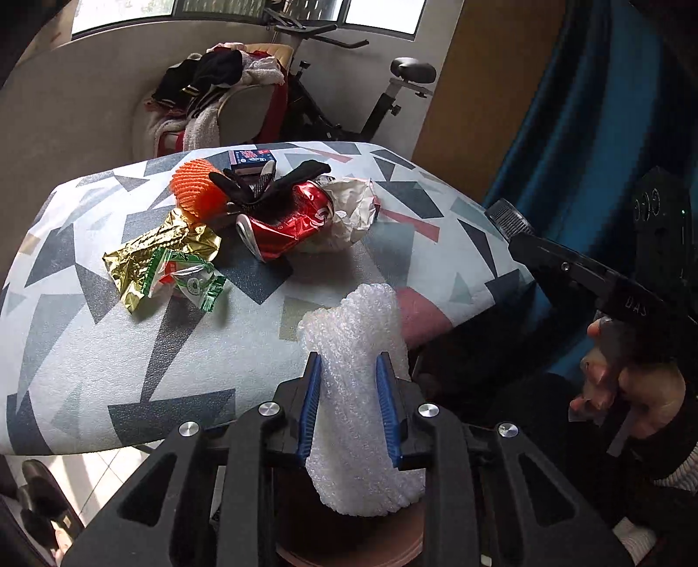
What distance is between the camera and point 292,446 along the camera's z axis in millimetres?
65

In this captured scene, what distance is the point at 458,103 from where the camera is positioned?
618 millimetres

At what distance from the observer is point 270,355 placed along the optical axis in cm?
21.5

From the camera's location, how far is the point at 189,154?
47.2 cm

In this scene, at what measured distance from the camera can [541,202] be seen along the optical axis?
1.708ft

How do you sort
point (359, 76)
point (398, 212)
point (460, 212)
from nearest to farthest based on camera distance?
point (398, 212) < point (460, 212) < point (359, 76)

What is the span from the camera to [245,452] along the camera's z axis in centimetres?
5.8

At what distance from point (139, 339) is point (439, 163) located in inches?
34.85

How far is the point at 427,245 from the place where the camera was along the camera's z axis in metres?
0.378

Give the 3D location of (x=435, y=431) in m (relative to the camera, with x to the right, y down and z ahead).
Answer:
(0.026, 0.041, 0.067)

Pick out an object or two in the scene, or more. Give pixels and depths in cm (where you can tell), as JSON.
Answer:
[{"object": "blue curtain", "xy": [580, 131]}, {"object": "exercise bike", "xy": [384, 100], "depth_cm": 95.8}]

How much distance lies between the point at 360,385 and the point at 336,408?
0.015 meters

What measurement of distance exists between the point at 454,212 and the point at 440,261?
19.4 centimetres

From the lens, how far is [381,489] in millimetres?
94

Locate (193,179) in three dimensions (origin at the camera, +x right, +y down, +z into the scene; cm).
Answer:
(-18.9, -13.7, 27.2)

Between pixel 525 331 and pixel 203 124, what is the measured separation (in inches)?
40.87

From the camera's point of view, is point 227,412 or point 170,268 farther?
point 170,268

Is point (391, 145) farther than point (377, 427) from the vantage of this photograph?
Yes
